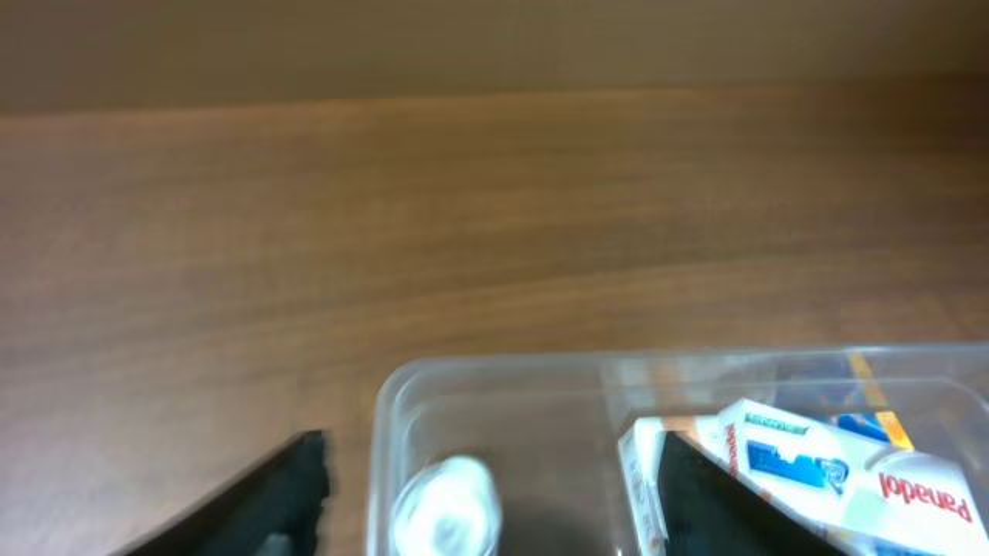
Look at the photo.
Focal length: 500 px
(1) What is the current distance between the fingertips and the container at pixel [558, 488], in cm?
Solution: 20.8 cm from the fingertips.
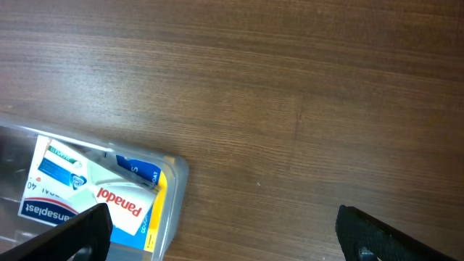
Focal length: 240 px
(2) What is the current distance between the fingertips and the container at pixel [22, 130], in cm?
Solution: 35.5 cm from the fingertips.
